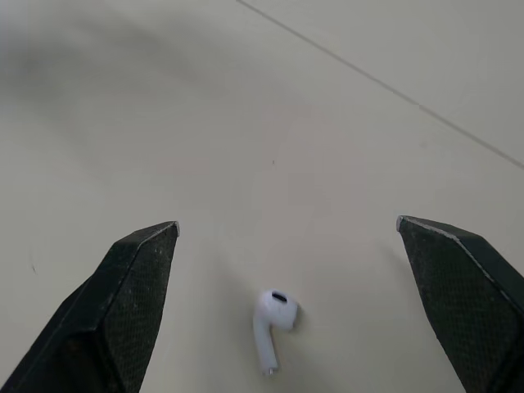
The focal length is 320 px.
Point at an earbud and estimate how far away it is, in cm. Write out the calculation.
Location: (273, 319)
Edge pixels: (258, 357), (283, 293)
Span in the image = sqrt((283 - 258)**2 + (357 - 293)**2) = 69 px
Actual span ~ 2.6 cm
Distance = focal length * actual span / span in the image = 320 * 2.6 / 69 = 12.1 cm
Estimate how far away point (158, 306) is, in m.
0.082
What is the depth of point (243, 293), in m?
0.135
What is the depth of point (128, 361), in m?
0.065
